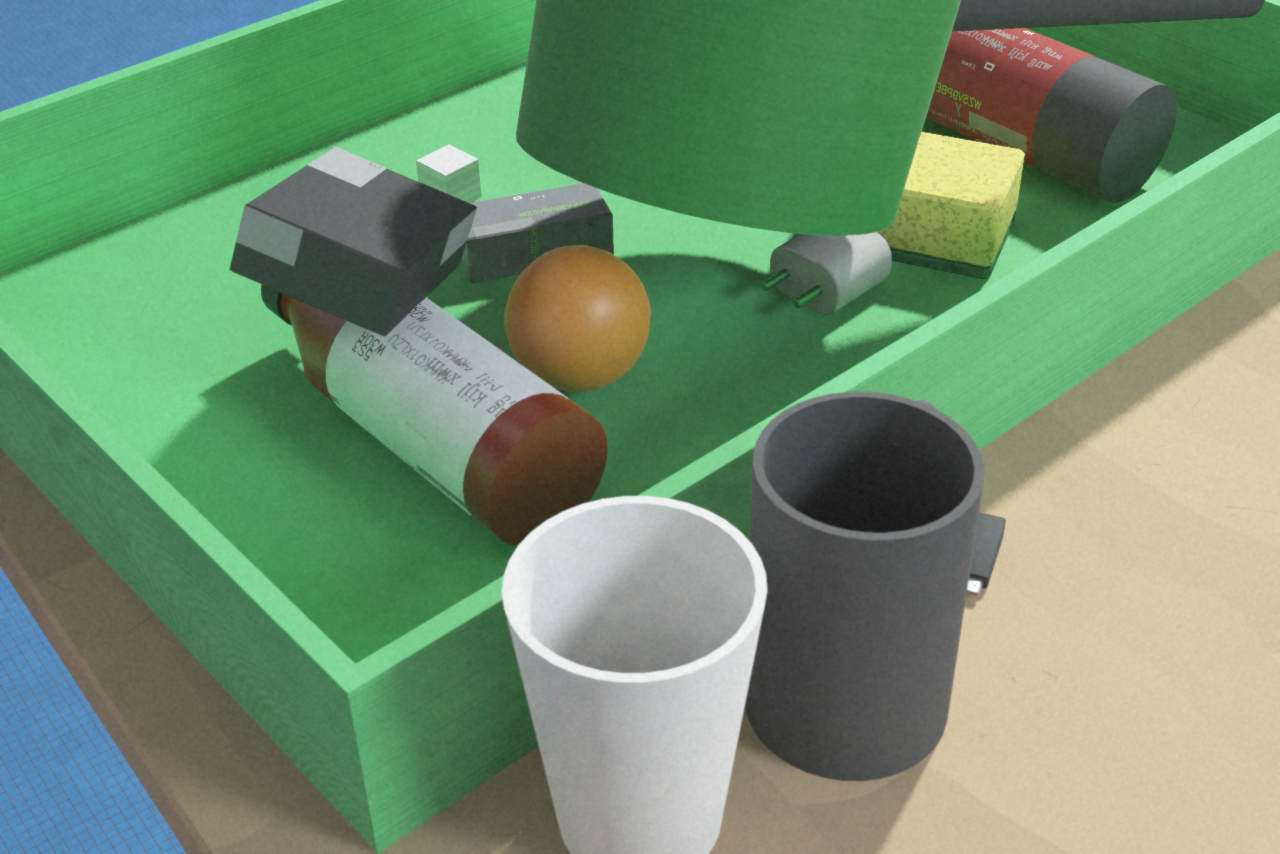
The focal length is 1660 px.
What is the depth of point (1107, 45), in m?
0.904
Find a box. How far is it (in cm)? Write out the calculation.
Pixel: (353, 239)
Opposite edges: (256, 198), (445, 277)
Size in the image = sqrt((445 - 256)**2 + (277 - 198)**2) = 205 px
Real size ~ 8.3 cm
Distance = focal length * real size / size in the image = 1660 * 8.3 / 205 = 67.2 cm
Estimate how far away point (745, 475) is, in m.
0.563
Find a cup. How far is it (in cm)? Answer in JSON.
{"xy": [636, 618], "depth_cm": 51.7}
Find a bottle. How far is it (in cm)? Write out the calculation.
Pixel: (455, 412)
Opposite edges: (384, 444), (473, 332)
Size in the image = sqrt((473 - 384)**2 + (444 - 332)**2) = 143 px
Real size ~ 5.5 cm
Distance = focal length * real size / size in the image = 1660 * 5.5 / 143 = 63.8 cm
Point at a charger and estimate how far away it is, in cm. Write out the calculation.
Pixel: (828, 269)
Opposite edges: (771, 275), (889, 272)
Size in the image = sqrt((889 - 771)**2 + (275 - 272)**2) = 118 px
Real size ~ 5.4 cm
Distance = focal length * real size / size in the image = 1660 * 5.4 / 118 = 76.0 cm
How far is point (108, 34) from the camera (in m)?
3.087
